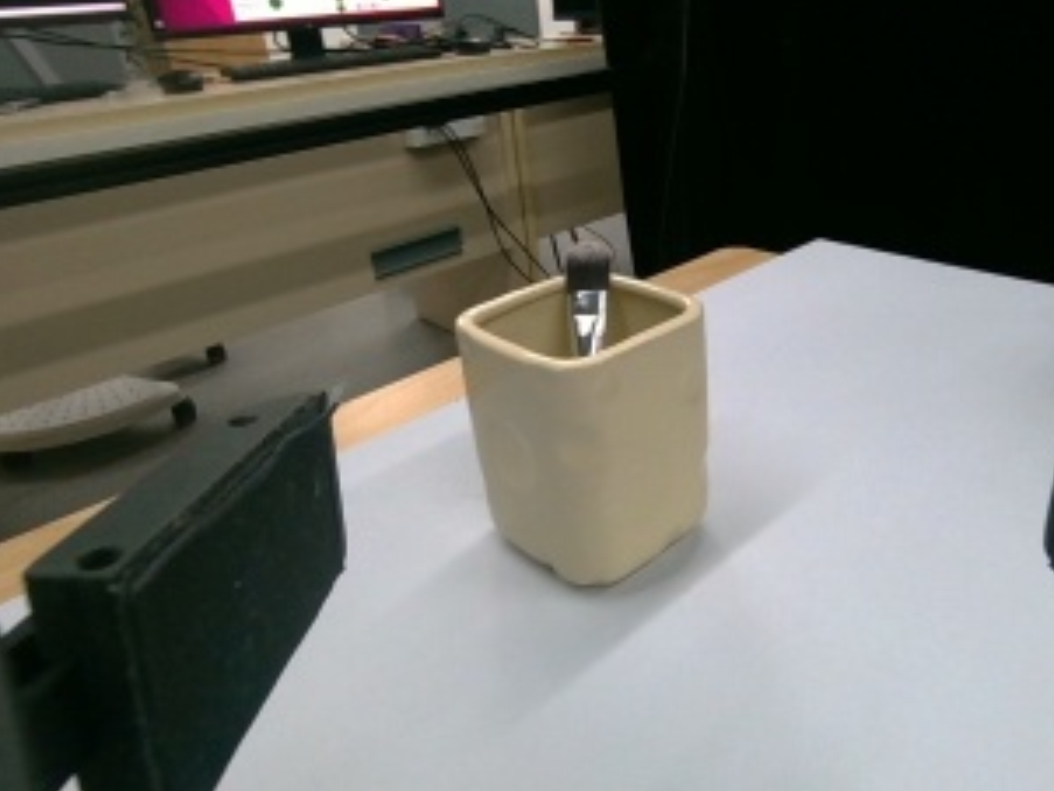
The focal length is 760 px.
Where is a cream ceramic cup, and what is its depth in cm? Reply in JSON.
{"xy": [590, 421], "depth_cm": 27.4}
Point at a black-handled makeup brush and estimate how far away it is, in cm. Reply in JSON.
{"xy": [586, 260], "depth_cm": 33.3}
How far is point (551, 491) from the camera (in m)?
0.29
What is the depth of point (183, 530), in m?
0.06
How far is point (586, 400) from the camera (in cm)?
26.9
